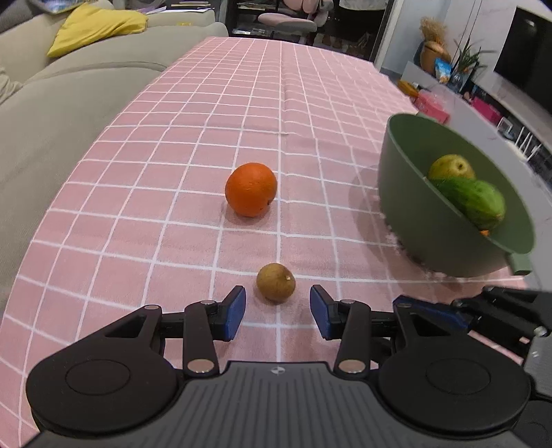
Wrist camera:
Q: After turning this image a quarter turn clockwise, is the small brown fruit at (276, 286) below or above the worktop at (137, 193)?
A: Below.
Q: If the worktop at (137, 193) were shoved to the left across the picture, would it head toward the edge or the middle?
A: The edge.
